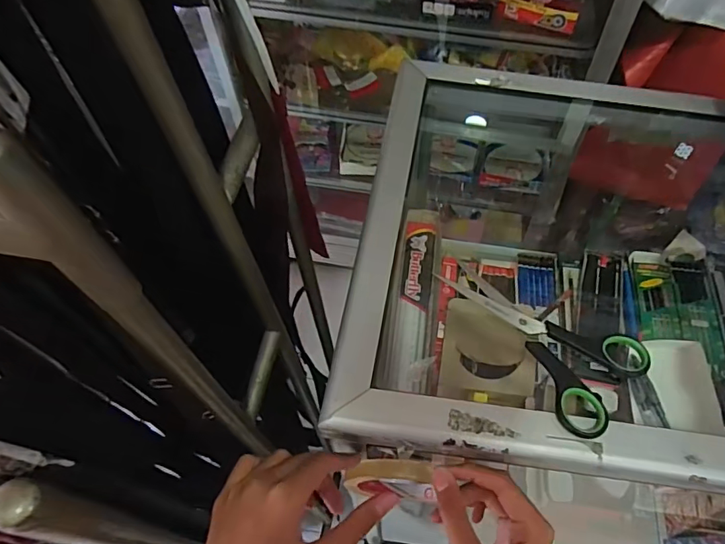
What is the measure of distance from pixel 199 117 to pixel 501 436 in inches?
12.63

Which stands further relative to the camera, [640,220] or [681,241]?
[640,220]

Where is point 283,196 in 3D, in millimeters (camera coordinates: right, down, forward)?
(-76, -73, 508)

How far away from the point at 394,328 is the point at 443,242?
0.15 m

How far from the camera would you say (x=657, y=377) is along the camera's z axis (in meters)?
0.51

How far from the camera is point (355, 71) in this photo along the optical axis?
1.23 meters

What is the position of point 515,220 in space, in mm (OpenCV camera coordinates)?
(469, -154, 1462)

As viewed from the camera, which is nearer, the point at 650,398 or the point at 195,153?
the point at 195,153

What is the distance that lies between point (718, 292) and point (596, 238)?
649 mm

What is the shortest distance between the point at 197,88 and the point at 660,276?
0.56 metres

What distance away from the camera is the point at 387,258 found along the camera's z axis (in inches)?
14.85

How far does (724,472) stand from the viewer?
0.912 ft

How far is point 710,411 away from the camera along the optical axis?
1.505ft

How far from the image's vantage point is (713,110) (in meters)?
0.47

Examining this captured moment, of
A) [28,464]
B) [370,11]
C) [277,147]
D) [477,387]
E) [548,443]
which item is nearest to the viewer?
[28,464]

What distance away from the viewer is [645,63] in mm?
882

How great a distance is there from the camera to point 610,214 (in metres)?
1.16

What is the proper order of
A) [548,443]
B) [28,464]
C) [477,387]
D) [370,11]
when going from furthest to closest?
[370,11], [477,387], [548,443], [28,464]

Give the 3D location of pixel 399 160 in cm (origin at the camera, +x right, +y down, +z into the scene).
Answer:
(3.4, -9.7, 43.8)

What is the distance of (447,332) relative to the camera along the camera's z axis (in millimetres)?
555

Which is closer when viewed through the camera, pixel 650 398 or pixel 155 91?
pixel 155 91

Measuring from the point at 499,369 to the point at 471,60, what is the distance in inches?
34.54

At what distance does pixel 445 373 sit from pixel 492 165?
3.075ft
